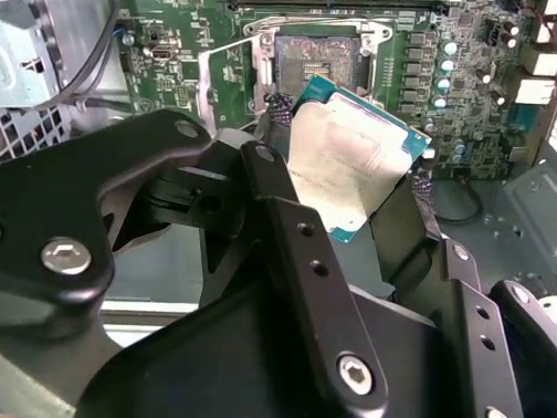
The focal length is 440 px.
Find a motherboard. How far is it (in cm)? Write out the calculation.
Position in the image: (411, 16)
Edge pixels: (122, 53), (555, 53)
Size in the image = 555 - 122 = 433 px
Real size ≈ 29.6 cm
Distance = focal length · real size / size in the image = 440 · 29.6 / 433 = 30.1 cm
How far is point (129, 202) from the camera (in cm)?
9.0
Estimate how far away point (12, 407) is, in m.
0.060
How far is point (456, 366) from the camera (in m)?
0.077
